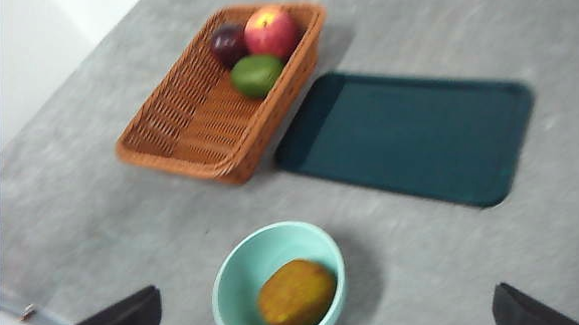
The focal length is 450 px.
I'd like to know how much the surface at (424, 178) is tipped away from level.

1 degree

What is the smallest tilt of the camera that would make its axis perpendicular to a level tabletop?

44 degrees

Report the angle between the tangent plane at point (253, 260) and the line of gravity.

21 degrees

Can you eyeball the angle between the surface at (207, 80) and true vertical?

20 degrees

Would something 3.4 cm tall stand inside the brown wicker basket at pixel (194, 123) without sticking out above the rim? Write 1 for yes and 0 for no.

1

